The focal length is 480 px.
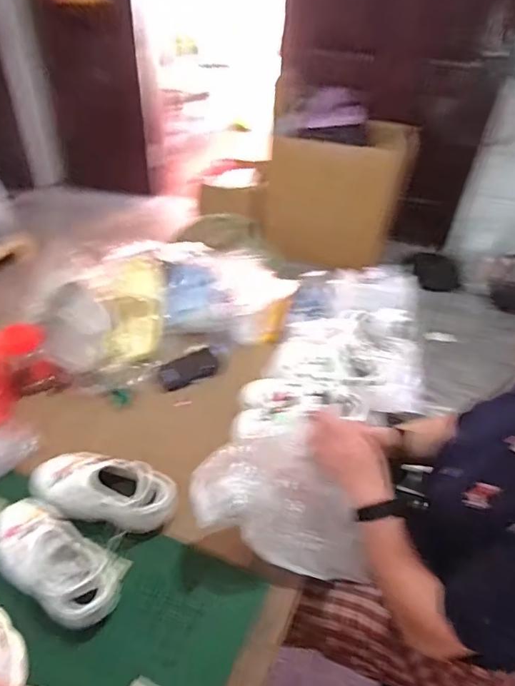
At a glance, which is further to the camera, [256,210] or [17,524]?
[256,210]

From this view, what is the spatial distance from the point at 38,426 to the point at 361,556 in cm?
70.4

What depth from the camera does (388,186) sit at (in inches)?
104.03

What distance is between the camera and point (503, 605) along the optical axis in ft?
2.36

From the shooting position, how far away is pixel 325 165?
9.096ft

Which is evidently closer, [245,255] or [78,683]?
[78,683]

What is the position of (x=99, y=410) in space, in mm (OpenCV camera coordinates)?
(-359, 159, 1064)

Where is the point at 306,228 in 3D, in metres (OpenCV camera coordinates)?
(0.251, -0.585, 2.815)

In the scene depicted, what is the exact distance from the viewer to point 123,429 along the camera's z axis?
1071 mm

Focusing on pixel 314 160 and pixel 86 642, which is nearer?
pixel 86 642

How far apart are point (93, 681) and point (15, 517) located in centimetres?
29.3

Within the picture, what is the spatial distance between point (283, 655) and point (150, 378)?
2.994 feet

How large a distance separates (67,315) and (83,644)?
0.70 metres

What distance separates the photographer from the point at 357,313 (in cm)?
134.9

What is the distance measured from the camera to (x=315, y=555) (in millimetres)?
755

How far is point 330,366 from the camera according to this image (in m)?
1.09

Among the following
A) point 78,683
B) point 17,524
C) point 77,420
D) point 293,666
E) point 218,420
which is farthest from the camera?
point 293,666

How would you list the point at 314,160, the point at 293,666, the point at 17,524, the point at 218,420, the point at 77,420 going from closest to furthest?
the point at 17,524 < the point at 77,420 < the point at 218,420 < the point at 293,666 < the point at 314,160

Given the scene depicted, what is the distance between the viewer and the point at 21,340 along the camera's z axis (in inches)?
40.76

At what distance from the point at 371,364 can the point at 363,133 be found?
6.474ft

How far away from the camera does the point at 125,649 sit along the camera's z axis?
2.243ft

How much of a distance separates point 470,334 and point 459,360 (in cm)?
14.2

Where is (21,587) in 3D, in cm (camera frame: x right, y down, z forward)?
(-36.2, 37.4, 66.4)
